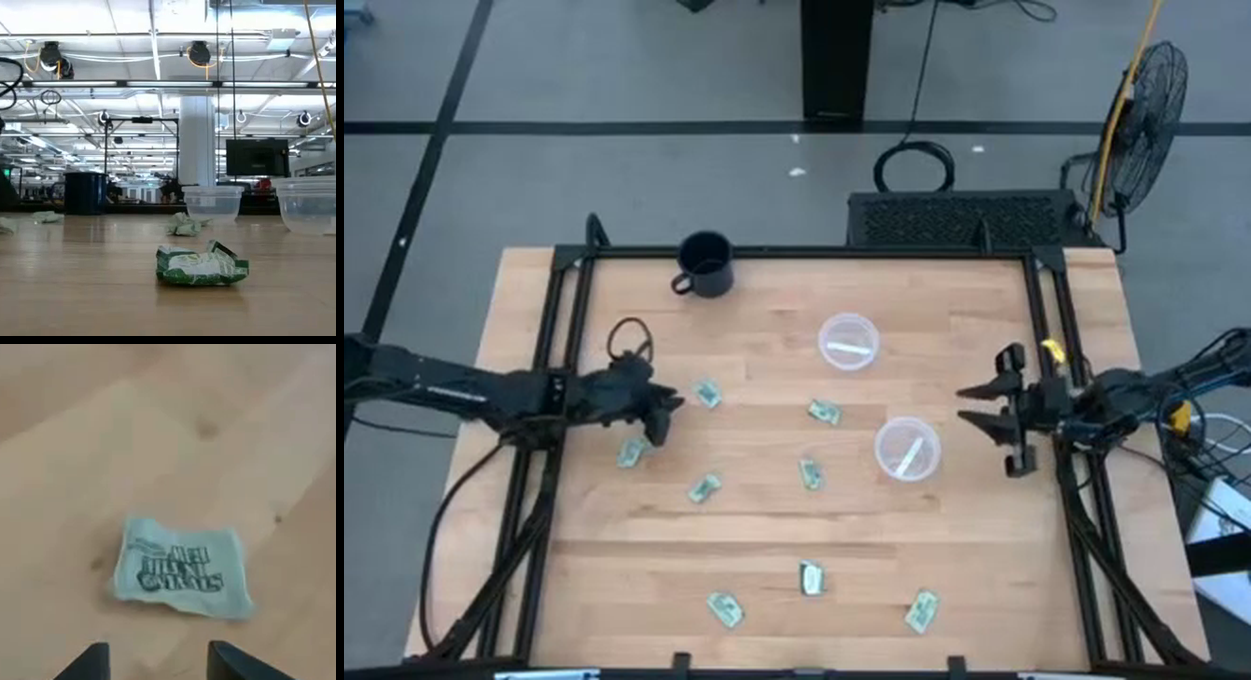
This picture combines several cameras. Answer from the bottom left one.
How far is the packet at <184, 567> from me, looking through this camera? From the lens, the packet at <184, 567> is about 15.9 centimetres away.
